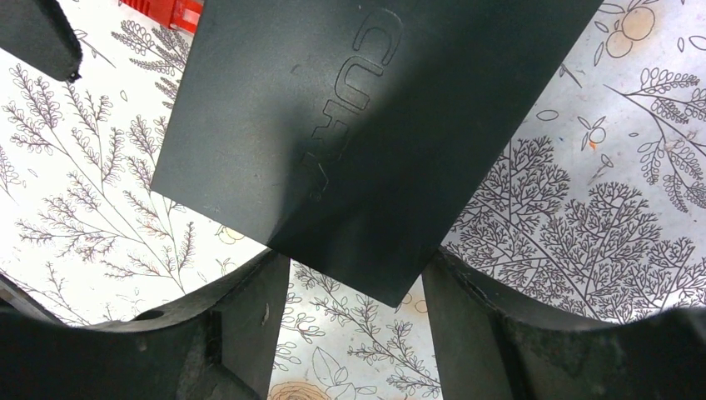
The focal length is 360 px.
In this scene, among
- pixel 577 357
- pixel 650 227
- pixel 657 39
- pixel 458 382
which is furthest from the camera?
pixel 650 227

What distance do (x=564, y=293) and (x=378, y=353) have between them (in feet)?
0.29

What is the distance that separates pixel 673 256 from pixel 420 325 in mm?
107

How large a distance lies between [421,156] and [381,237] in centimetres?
3.1

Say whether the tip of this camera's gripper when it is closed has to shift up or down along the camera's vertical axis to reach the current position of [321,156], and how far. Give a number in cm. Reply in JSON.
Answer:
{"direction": "up", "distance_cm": 3.4}

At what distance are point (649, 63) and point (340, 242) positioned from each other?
0.12 m

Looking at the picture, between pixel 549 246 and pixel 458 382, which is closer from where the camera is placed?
pixel 458 382

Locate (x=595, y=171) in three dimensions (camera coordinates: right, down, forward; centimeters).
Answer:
(9.0, -1.2, 13.4)

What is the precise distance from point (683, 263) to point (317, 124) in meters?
0.15

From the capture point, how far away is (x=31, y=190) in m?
0.16

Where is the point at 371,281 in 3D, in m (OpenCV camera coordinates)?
(0.006, 0.028, 0.131)

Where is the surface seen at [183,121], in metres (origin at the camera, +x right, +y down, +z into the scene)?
(-0.056, -0.027, 0.117)

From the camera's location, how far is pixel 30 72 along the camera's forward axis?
141 millimetres

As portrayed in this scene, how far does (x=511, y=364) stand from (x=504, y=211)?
0.09m

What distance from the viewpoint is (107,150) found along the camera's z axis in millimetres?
150

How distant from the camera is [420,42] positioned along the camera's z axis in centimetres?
10.2

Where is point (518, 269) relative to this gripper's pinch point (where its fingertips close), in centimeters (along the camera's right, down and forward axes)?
(6.9, 0.9, 0.2)

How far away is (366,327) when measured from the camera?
17.0 cm

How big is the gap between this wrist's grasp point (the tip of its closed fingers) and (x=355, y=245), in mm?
24

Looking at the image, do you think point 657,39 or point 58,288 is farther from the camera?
point 58,288

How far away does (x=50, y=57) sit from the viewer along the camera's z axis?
86 mm

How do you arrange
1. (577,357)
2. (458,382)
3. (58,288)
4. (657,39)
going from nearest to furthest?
(577,357) < (458,382) < (657,39) < (58,288)

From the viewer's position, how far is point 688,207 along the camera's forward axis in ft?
0.45

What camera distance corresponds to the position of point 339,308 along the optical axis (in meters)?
0.17

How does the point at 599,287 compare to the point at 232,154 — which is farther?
the point at 599,287

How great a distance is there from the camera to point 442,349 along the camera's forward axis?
4.41 inches

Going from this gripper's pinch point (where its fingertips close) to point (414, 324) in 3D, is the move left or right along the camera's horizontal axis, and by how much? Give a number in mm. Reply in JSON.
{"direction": "right", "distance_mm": 28}
